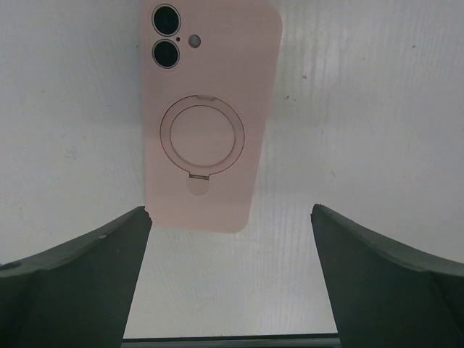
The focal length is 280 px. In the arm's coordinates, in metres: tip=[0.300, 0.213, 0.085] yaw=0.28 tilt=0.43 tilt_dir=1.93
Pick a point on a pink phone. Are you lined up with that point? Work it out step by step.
Pink phone: at (210, 54)
Where the gripper would land: (234, 161)
Error right in the image: about -0.015 m
Error up in the image: about 0.074 m
Image right, in the arm's axes = (cos(yaw), sin(yaw)) = (cos(0.28), sin(0.28)) = (0.961, 0.276)
Image up, in the arm's axes = (-sin(yaw), cos(yaw)) = (-0.276, 0.961)
Move = error right * image right + error up * image up = -0.015 * (0.961, 0.276) + 0.074 * (-0.276, 0.961) = (-0.035, 0.067) m
New position = tip + move = (0.300, 0.213) + (-0.035, 0.067) = (0.265, 0.280) m
Distance to move = sqrt((-0.035)^2 + 0.067^2) = 0.076 m
Lined up (within 0.02 m)? 0.076 >= 0.02, so no
